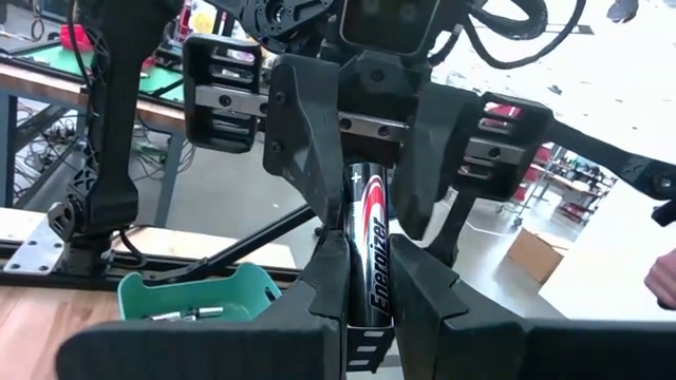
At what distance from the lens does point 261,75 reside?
178 mm

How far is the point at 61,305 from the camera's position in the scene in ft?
1.481

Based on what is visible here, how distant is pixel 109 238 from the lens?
19.44 inches

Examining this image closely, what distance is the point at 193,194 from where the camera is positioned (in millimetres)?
2546

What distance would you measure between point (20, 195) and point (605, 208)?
3784 millimetres

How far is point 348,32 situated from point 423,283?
5.94 inches

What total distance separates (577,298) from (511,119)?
128.66 inches

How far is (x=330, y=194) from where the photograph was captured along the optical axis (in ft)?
0.361

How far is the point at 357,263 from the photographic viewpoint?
0.313 feet

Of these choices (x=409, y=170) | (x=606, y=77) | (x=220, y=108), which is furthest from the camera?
(x=606, y=77)

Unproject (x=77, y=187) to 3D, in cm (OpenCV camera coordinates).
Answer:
(-34.6, -0.7, 44.7)

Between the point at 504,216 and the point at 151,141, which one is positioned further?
the point at 504,216

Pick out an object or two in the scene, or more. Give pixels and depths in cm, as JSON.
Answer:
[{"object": "battery", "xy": [369, 245], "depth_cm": 9.8}]

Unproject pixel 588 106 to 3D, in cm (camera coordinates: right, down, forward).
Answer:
(284.2, -99.1, 386.6)

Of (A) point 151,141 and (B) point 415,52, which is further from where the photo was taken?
(A) point 151,141

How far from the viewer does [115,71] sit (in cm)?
39.6

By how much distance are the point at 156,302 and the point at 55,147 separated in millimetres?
2127

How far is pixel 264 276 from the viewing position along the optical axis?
534mm
